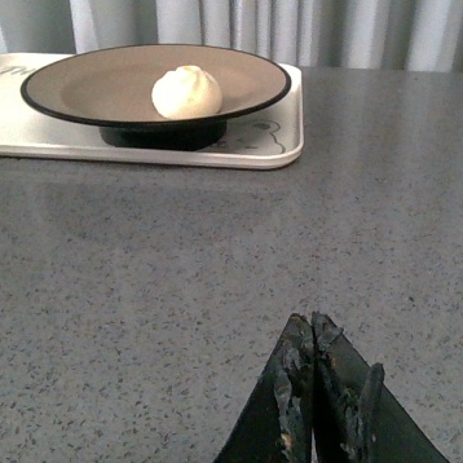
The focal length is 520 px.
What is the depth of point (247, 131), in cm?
47.6
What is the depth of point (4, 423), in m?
0.21
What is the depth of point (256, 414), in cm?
7.1
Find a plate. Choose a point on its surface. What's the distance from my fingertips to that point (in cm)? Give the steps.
Where the fingertips would meet: pixel (295, 327), depth ~ 10.0 cm
Plate: pixel (101, 88), depth ~ 47.7 cm
Forward = object depth - fingertip depth = 47.7 - 10.0 = 37.7 cm
Right of the fingertips ~ -15.1 cm
Down from the fingertips ~ -13.7 cm
Distance = sqrt(forward**2 + right**2 + down**2) = sqrt(37.7**2 + (-15.1)**2 + (-13.7)**2) = 42.9 cm
